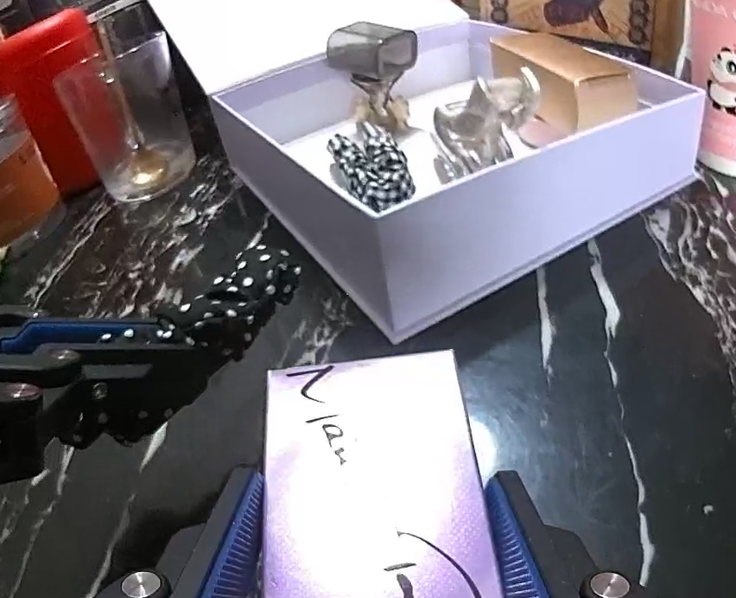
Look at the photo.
What is the Euclidean distance between the spot at (145, 395) and the spot at (470, 580) in mm? Just the number. -> 99
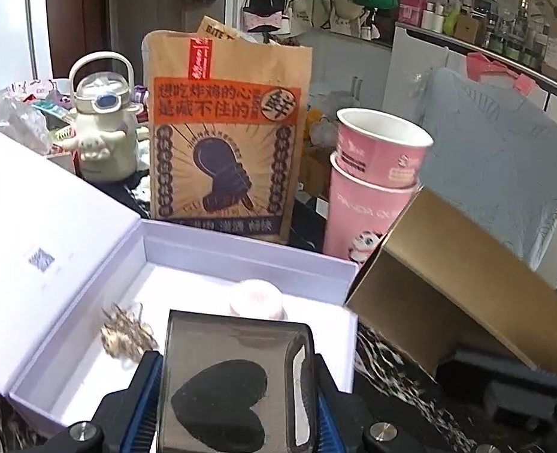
What is the Euclidean distance between the spot at (96, 48) and the spot at (85, 306) in mm? Just the number. -> 3912
